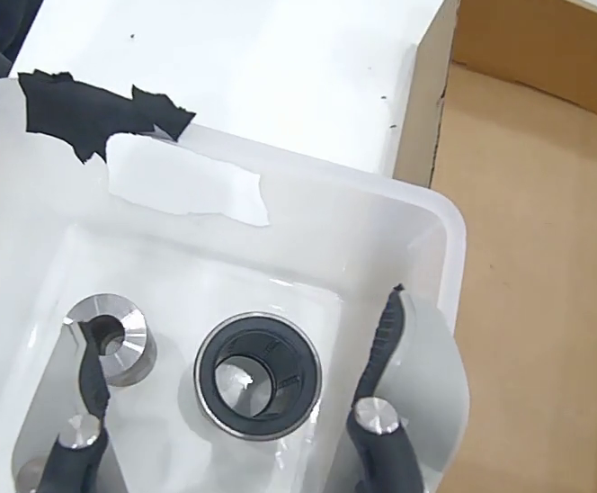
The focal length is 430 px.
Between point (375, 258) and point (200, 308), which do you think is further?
point (200, 308)

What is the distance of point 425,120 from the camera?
0.861ft

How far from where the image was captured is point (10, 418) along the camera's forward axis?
0.645 feet

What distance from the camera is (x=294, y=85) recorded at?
315 millimetres

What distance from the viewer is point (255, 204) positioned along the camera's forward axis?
200 mm

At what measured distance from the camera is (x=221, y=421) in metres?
0.155

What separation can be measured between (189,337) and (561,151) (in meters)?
0.293

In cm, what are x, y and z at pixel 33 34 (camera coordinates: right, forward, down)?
(-17.9, 29.0, -14.4)

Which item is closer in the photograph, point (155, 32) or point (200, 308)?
point (200, 308)

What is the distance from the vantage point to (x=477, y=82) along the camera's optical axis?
1.125 ft

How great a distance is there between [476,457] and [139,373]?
194 mm

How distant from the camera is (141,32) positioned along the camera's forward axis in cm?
30.8

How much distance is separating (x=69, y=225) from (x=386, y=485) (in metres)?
0.233

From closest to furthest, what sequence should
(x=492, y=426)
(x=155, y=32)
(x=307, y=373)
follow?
(x=307, y=373), (x=492, y=426), (x=155, y=32)

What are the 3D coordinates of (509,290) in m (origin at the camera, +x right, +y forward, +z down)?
(0.132, 0.283, 0.028)

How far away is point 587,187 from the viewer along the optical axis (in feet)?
1.074

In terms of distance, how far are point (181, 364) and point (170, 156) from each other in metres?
0.113

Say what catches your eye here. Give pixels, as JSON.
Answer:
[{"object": "clear bin", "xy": [330, 177]}]
